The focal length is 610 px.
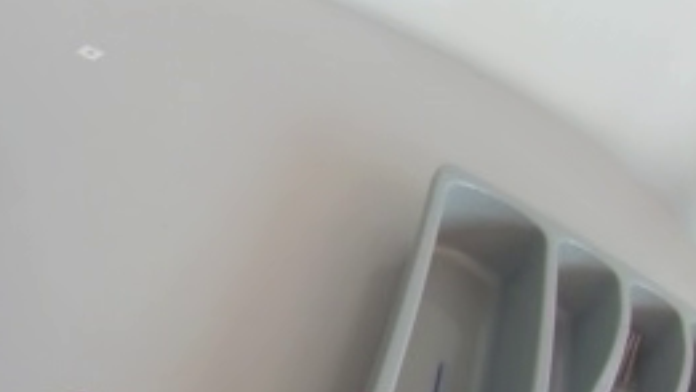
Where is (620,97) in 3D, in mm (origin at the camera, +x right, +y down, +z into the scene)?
(315, -116, 643)

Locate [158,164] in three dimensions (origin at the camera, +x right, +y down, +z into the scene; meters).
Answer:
(-0.122, -0.022, 0.380)

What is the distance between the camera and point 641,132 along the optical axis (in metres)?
0.658

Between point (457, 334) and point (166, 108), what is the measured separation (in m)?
0.256

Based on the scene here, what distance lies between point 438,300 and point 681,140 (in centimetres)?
45.5

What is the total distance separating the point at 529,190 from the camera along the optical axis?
0.527 meters

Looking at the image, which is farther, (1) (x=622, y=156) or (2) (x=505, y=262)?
(1) (x=622, y=156)

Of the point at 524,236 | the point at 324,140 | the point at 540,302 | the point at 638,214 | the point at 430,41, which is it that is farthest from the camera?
the point at 430,41

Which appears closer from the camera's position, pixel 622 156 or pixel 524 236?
pixel 524 236

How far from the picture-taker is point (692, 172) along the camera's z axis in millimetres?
664

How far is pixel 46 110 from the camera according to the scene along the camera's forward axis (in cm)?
37.7

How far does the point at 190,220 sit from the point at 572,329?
270mm

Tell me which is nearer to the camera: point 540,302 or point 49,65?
point 540,302

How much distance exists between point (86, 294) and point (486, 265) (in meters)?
0.257

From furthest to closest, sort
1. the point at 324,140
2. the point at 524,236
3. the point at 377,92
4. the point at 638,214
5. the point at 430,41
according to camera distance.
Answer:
the point at 430,41 > the point at 638,214 > the point at 377,92 > the point at 324,140 > the point at 524,236

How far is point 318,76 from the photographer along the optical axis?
1.722 feet

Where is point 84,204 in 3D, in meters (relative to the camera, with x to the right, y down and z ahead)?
(-0.155, 0.003, 0.335)

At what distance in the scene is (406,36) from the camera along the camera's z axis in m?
0.656

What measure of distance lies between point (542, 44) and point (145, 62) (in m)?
0.421

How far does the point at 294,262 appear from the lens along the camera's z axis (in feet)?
1.193

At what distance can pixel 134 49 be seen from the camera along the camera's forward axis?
0.462m

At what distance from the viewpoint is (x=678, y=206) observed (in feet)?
2.287

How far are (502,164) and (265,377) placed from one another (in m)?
0.325
